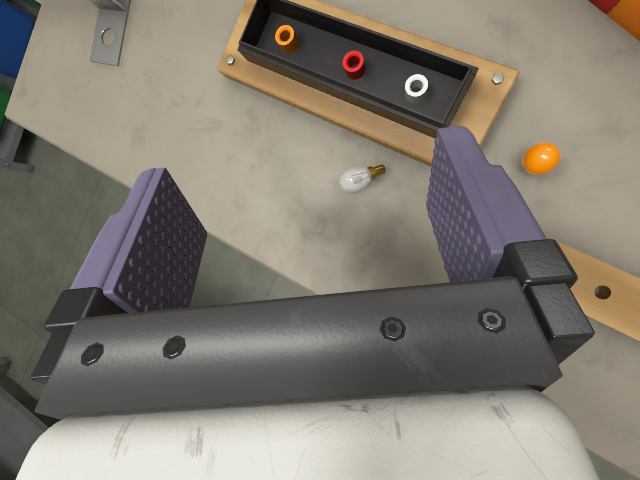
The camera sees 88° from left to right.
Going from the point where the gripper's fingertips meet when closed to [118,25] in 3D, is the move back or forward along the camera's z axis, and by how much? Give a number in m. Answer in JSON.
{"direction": "forward", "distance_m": 0.283}

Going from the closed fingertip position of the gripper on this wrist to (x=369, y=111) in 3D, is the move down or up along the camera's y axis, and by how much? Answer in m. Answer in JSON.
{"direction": "up", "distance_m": 0.103}

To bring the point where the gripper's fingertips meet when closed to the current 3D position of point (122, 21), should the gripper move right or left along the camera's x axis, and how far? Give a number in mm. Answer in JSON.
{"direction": "left", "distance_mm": 238}

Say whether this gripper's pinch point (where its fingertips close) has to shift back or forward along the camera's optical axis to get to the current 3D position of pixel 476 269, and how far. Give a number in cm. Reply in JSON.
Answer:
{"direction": "back", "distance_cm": 4.3}

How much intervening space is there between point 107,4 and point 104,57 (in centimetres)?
5.9

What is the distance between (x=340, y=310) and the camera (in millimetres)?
66

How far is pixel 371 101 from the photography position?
296 mm

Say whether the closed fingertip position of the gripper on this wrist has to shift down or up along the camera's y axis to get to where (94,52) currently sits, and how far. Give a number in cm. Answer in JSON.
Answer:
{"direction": "up", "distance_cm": 21.8}

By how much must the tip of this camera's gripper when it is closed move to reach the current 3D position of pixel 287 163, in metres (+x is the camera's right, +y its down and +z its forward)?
(-0.030, -0.063, 0.232)

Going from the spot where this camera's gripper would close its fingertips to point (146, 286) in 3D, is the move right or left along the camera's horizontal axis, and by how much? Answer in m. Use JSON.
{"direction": "left", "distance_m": 0.047}

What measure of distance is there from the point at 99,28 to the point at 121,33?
3.6 centimetres

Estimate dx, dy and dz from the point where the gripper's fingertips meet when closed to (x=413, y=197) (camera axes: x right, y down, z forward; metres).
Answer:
(0.098, -0.022, 0.198)

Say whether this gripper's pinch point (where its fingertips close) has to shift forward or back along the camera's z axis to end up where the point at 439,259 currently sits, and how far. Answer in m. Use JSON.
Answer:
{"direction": "forward", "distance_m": 0.193}

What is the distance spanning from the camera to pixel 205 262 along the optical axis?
1301 mm

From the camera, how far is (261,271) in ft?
4.069

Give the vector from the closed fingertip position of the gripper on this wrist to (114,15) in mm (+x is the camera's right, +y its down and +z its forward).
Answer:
(-250, -259, 284)

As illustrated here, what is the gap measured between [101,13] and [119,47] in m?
0.054

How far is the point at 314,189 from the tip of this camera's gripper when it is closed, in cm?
22.7

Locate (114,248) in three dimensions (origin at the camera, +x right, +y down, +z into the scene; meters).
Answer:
(-0.059, 0.002, 0.096)

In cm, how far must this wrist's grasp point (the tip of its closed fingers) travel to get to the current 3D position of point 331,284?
23.2
